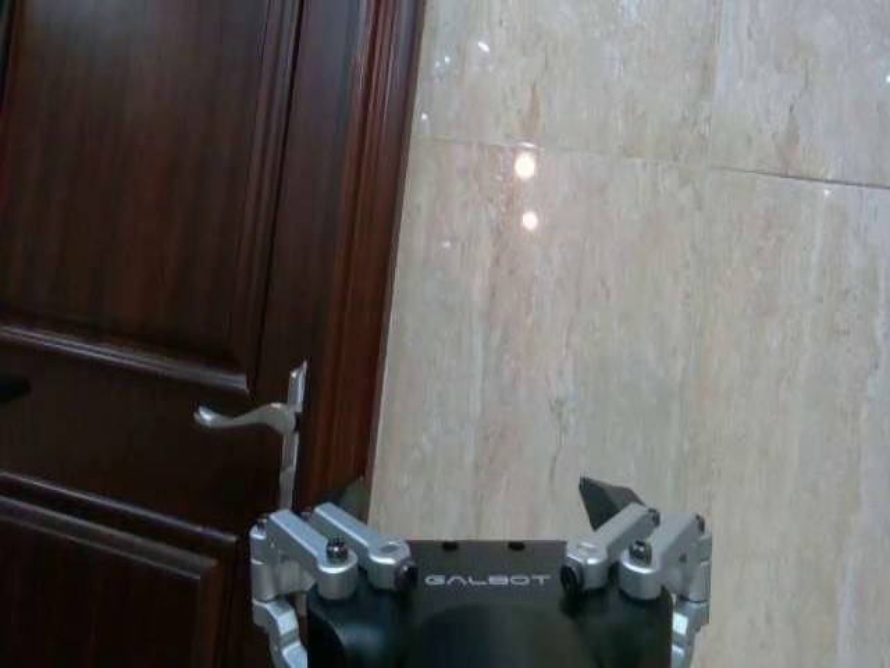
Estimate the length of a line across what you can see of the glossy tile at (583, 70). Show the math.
True size ≈ 24.1 cm
Edge pixels: (422, 57), (713, 81)
Size in pixels = √((713 − 422)² + (81 − 57)²) = 292 px
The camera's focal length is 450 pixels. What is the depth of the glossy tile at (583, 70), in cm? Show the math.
Distance = focal length × true size / size in pixels = 450 × 24.1 / 292 = 37.1 cm
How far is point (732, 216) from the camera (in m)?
0.348
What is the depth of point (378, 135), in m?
0.385
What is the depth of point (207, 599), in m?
0.514
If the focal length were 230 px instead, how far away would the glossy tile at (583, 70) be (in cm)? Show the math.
Distance = focal length × true size / size in pixels = 230 × 24.1 / 292 = 19.0 cm
